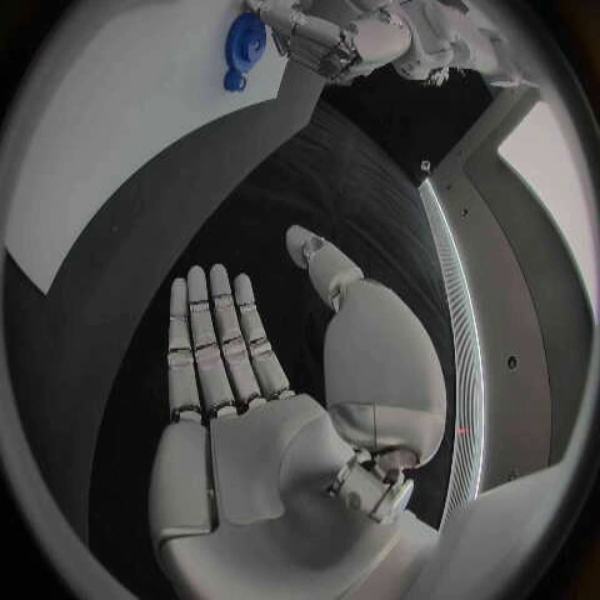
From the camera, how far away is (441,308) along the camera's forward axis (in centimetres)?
124.5

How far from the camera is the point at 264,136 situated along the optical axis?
31.3 cm

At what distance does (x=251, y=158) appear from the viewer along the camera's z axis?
0.322 meters

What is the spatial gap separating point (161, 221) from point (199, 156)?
0.270 feet

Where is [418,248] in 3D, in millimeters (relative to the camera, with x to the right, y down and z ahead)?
(1214, -407, 1376)

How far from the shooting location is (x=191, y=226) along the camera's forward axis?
0.781 feet

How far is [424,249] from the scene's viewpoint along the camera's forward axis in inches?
57.23

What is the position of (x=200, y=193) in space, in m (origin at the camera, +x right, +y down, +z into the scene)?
(-0.147, -0.132, 0.215)

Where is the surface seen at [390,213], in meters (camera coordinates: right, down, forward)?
(0.880, -0.641, 1.334)

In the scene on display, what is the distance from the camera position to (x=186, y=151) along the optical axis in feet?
0.461

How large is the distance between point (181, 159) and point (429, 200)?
3166mm

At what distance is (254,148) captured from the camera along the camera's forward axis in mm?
303

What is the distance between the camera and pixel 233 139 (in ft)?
0.701

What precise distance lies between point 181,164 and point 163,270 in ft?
0.431

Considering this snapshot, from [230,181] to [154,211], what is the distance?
0.621 feet

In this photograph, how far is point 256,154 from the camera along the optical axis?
0.334 meters
